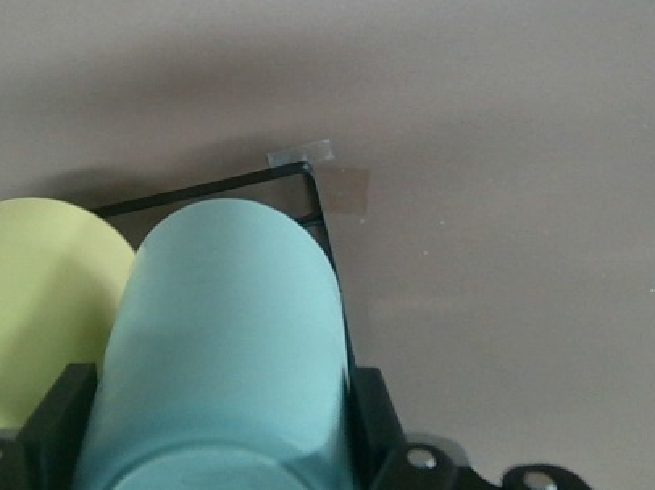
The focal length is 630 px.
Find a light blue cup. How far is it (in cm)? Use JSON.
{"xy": [216, 447], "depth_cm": 11.0}
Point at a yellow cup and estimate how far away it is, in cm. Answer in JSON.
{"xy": [18, 298], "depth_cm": 17.2}
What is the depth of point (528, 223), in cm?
31.0
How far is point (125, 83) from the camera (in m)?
0.288
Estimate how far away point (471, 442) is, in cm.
34.9
